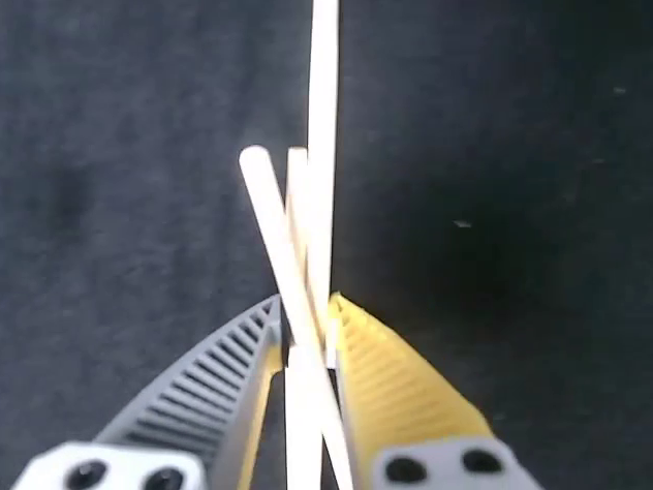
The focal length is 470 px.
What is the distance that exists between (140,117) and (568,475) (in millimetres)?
154

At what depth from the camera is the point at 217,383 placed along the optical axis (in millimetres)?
95

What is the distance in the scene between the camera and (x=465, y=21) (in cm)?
9.9

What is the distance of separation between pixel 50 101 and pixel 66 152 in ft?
0.035

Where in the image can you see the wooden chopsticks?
(322, 151)

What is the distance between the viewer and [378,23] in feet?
0.321

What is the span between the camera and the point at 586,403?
132 millimetres

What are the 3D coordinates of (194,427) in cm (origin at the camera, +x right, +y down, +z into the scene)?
(-2.4, 3.3, 8.5)

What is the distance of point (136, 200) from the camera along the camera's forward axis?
0.105m

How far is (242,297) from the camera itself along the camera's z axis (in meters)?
0.116

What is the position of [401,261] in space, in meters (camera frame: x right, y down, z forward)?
(0.019, 0.004, 0.117)

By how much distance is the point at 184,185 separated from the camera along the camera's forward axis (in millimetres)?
104

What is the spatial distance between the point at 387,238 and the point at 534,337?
0.048 meters

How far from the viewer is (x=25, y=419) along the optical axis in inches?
5.22

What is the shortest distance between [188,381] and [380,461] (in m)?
0.042

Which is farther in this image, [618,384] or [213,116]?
[618,384]
